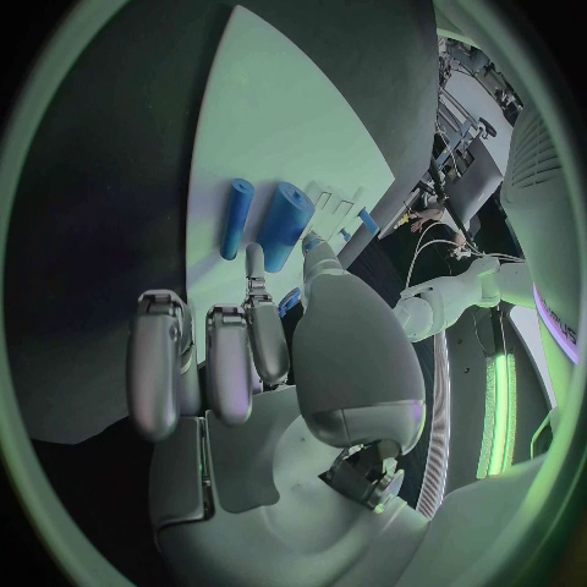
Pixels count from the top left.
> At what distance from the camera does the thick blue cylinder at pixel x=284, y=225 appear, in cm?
Roughly 11.4 cm
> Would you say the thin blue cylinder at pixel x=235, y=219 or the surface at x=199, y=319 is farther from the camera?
The surface at x=199, y=319
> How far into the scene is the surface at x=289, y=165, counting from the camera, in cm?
Roughly 10.8 cm
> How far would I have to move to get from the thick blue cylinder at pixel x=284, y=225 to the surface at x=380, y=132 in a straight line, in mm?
Roughly 160 mm
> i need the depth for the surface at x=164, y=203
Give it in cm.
Roughly 7.0 cm
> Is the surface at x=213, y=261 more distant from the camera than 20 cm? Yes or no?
No
